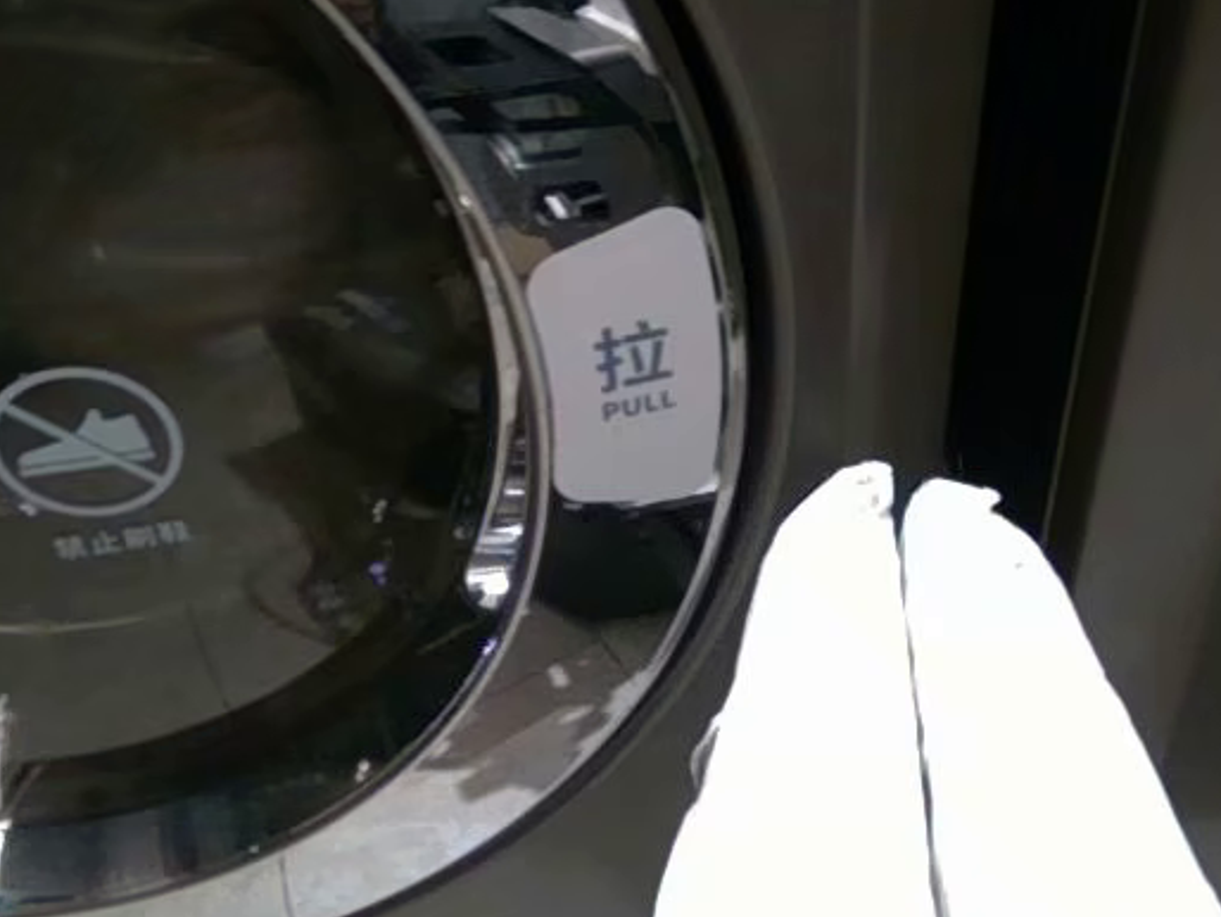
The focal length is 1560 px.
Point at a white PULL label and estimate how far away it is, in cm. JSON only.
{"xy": [621, 293], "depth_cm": 42.8}
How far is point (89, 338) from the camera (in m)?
0.424
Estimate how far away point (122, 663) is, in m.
0.516
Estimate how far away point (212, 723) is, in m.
0.546
